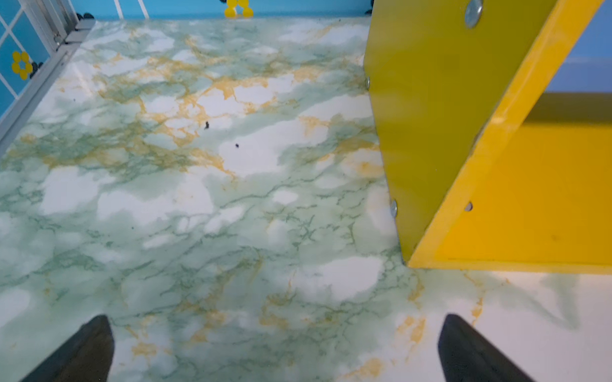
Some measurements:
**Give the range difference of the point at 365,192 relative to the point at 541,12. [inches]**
With the point at 541,12 set to zero depth, the point at 365,192 sits at 6.1 in.

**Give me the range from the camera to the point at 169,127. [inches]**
Seen from the camera, the point at 169,127 lies at a depth of 11.1 in.

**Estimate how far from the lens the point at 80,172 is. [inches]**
Seen from the camera, the point at 80,172 lies at a depth of 10.0 in.

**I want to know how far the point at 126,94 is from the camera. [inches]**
Seen from the camera, the point at 126,94 lies at a depth of 12.0 in.

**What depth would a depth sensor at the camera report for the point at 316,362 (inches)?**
In this image, the depth of the point at 316,362 is roughly 7.7 in.

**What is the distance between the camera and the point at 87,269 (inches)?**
From the lens, the point at 87,269 is about 8.3 in away.

